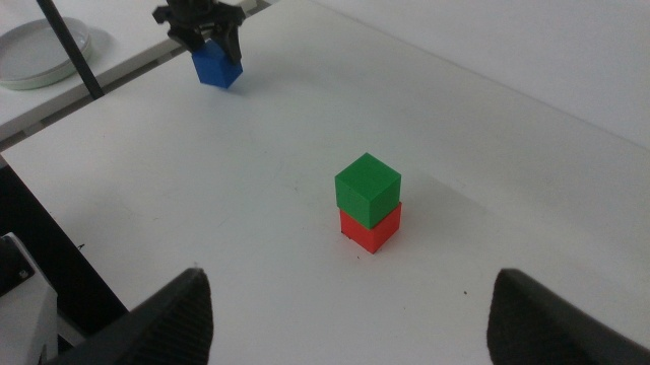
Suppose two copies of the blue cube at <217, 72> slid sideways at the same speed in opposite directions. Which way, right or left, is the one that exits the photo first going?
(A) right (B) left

B

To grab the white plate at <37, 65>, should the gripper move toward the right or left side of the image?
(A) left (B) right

A

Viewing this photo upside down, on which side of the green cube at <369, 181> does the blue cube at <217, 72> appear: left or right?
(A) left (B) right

B

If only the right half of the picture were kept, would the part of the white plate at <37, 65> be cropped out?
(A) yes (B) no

A

